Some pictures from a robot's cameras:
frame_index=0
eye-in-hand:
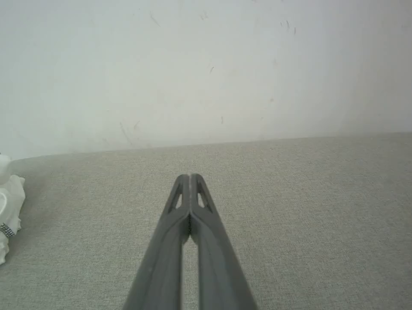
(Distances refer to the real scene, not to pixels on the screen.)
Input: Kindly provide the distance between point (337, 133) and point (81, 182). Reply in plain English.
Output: They're about 65.4 centimeters apart.
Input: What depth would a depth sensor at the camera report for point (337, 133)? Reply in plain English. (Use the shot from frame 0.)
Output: Its depth is about 61.8 centimeters.
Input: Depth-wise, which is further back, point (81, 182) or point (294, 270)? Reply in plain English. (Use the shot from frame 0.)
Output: Point (81, 182) is further.
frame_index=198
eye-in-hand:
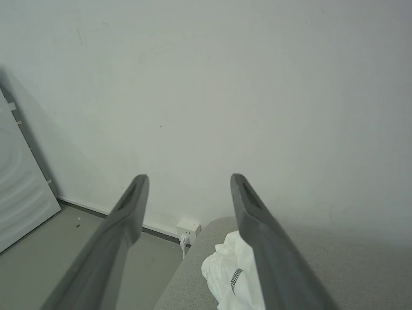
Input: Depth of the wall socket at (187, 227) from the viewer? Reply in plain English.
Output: Roughly 84.3 centimeters.
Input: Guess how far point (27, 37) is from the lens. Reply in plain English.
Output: Its depth is about 73.2 centimeters.
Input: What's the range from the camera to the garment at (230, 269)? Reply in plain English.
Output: Roughly 31.4 centimeters from the viewpoint.
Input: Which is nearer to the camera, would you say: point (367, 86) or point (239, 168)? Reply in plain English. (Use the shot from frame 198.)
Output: Point (367, 86) is nearer.
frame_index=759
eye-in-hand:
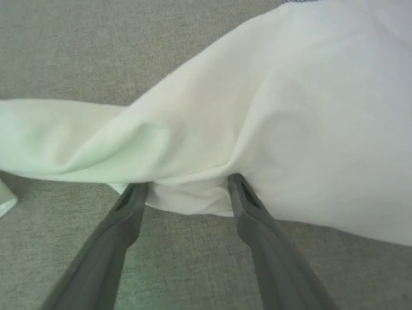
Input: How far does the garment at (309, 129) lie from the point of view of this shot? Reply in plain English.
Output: Approximately 10.1 centimeters.
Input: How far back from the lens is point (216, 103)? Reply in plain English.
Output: That's 10.2 centimeters.
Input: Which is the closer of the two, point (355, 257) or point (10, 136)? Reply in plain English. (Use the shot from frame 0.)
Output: Point (355, 257) is the nearer one.
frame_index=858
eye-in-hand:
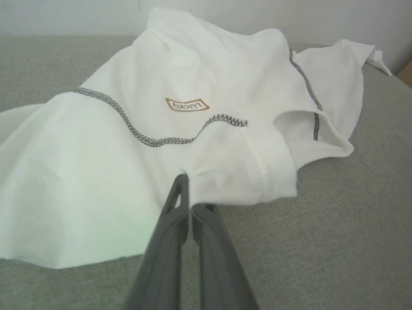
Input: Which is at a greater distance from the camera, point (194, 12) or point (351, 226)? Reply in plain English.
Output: point (194, 12)
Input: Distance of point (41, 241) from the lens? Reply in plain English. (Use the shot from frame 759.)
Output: Approximately 9.7 centimeters.
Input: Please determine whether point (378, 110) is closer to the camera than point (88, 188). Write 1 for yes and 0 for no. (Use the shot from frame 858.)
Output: 0
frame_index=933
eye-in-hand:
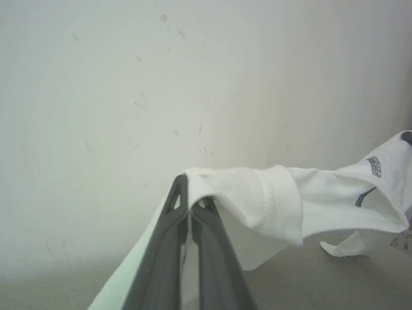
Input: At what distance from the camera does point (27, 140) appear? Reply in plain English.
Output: The camera is 40.3 centimeters from point (27, 140).
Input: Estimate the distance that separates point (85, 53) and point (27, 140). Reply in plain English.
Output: My estimate is 21.1 centimeters.
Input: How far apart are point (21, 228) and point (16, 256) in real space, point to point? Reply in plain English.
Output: Around 7.3 centimeters.
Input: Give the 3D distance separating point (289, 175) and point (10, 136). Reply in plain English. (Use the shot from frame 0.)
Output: Around 68.4 centimeters.
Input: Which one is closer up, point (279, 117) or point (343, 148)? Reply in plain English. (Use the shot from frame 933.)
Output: Point (279, 117), by the look of it.
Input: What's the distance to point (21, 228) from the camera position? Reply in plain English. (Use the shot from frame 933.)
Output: It's 44.2 centimeters away.
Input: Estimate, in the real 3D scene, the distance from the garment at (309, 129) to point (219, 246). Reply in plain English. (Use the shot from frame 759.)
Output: About 6.7 centimeters.
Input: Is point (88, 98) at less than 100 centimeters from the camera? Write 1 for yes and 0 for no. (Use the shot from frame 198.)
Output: 1
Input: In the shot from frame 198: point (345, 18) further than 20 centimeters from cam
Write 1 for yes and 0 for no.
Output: 1
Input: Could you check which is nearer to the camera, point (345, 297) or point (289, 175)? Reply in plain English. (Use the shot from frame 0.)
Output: The nearer one is point (345, 297).
